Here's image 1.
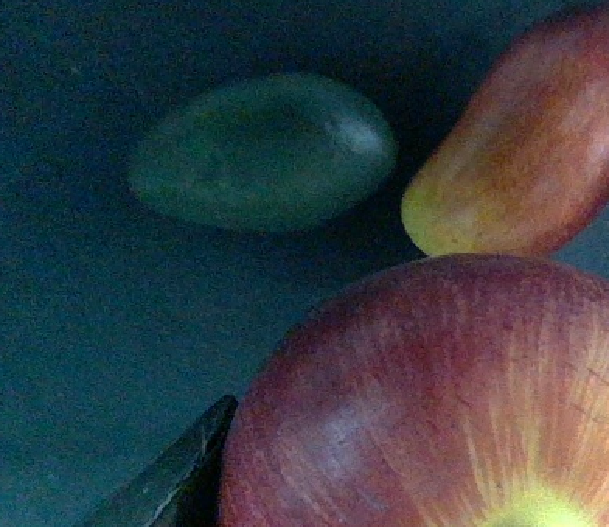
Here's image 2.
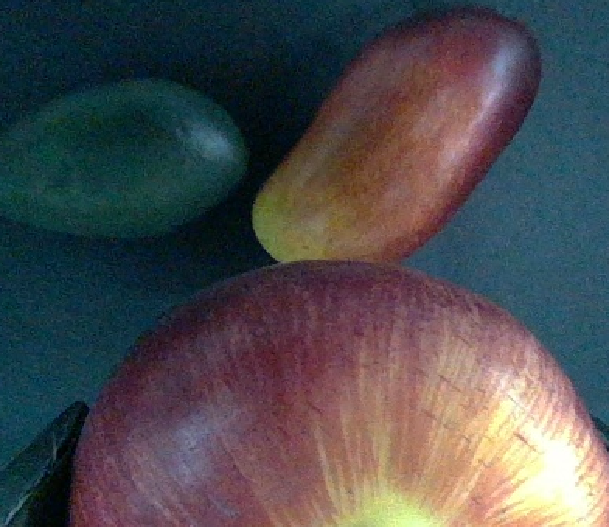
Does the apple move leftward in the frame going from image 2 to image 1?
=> no
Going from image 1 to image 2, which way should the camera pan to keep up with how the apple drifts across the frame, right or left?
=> left
